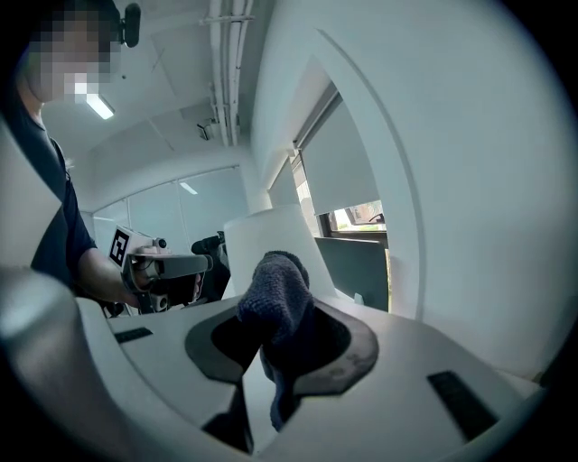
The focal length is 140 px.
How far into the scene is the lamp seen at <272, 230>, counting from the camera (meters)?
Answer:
Its depth is about 0.143 meters.
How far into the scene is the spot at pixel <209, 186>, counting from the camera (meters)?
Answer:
Its depth is about 2.198 meters.
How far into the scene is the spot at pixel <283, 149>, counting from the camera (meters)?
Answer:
Its depth is about 1.175 meters.
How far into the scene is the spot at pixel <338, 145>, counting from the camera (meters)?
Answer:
Its depth is about 0.684 meters.
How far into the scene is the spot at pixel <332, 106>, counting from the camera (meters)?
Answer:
Its depth is about 0.598 meters.
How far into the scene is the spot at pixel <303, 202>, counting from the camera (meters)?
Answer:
Its depth is about 1.242 meters.
